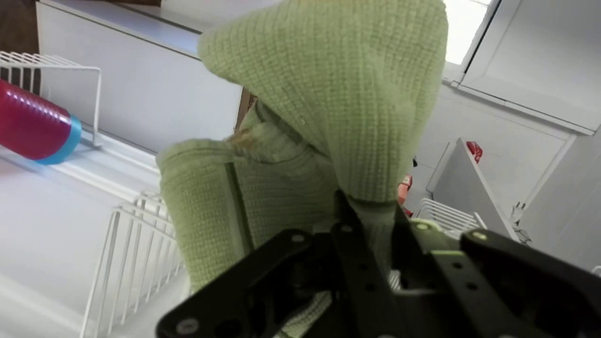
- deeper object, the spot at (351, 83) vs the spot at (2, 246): spot at (2, 246)
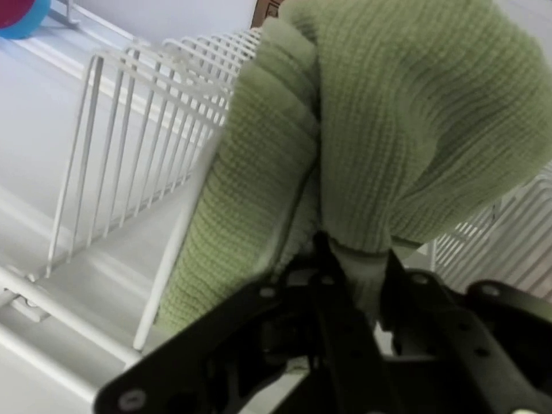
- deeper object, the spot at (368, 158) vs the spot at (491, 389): spot at (368, 158)
